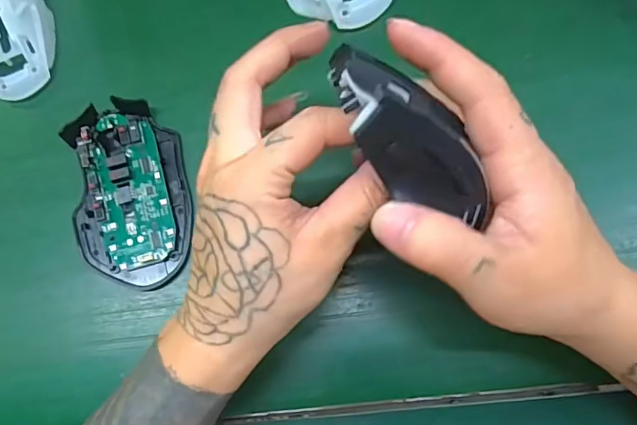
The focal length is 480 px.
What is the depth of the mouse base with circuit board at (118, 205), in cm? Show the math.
Endpoints: (114, 96), (145, 290)
True span: about 12.2 cm
Span in the image = sqrt((145 - 114)^2 + (290 - 96)^2) = 196 px
Distance = focal length * true span / span in the image = 480 * 12.2 / 196 = 29.9 cm
